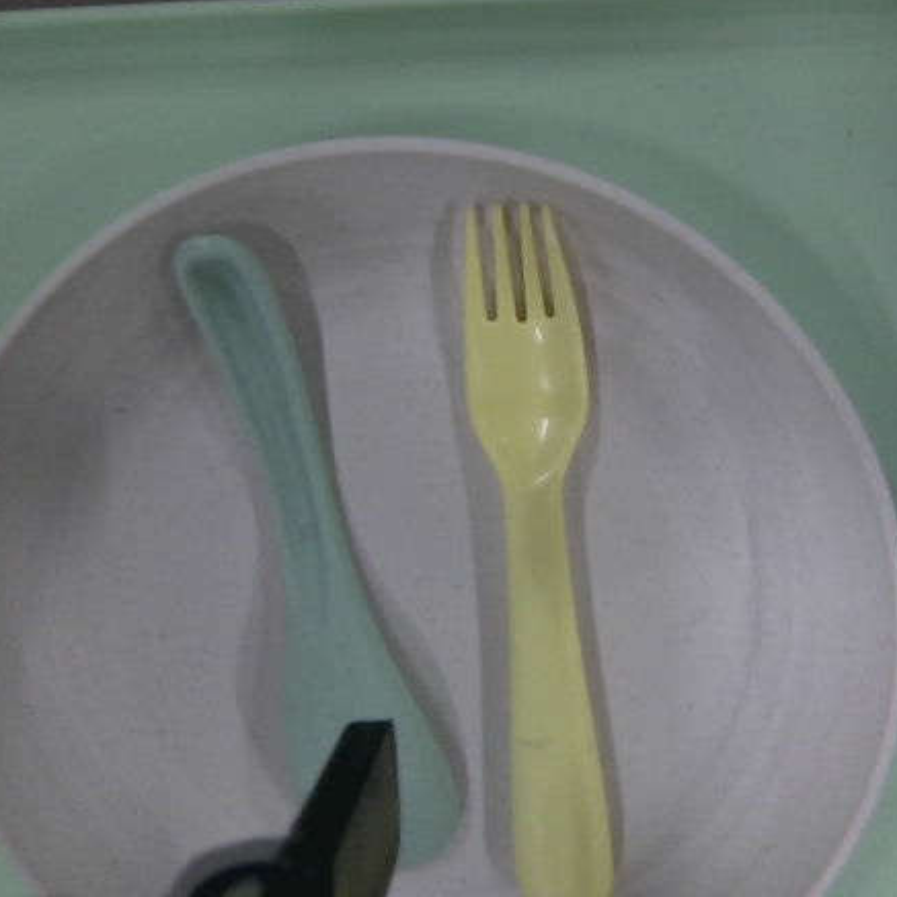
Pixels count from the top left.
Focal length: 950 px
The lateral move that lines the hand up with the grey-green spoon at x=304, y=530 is 74 mm to the left.
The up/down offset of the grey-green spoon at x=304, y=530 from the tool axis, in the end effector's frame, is 27 mm up.
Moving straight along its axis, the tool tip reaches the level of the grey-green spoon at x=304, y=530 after 51 mm.
